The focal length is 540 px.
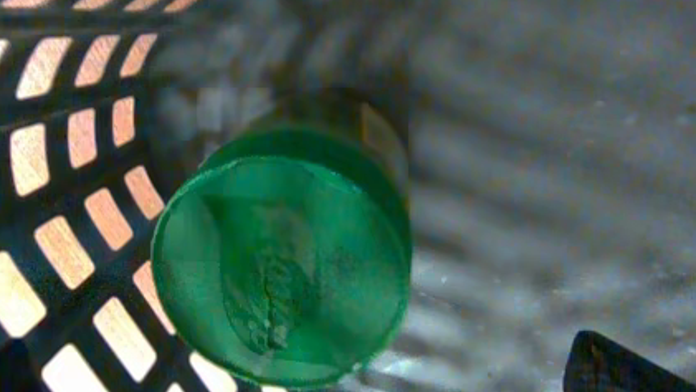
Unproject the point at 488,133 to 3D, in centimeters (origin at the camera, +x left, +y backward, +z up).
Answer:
(-5.1, -19.9, 2.3)

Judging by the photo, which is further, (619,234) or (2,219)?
(619,234)

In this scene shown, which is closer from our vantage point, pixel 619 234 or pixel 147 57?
pixel 147 57

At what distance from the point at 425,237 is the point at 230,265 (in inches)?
4.05

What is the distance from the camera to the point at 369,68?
0.641 feet

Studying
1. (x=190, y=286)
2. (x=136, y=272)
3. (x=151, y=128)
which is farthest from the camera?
(x=151, y=128)

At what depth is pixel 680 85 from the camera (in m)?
0.186

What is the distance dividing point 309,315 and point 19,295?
7.7 cm

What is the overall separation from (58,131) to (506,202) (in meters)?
0.157

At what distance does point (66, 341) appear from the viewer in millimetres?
144

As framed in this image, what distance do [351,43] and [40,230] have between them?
0.391 ft

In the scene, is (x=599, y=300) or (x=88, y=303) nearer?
(x=88, y=303)

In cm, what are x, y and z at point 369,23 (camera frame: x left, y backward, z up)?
(-0.7, -18.9, 6.1)

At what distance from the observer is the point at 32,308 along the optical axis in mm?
137

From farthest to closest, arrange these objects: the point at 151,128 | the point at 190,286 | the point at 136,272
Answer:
the point at 151,128 → the point at 136,272 → the point at 190,286

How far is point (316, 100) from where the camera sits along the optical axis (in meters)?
0.195

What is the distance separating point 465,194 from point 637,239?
0.211 feet

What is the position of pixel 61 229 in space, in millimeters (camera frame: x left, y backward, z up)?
(85, -153, -10)

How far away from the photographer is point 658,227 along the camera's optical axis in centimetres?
20.4

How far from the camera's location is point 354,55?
194 mm

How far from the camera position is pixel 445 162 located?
20.5 cm

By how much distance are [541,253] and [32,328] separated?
176 mm

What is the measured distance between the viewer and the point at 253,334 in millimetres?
139
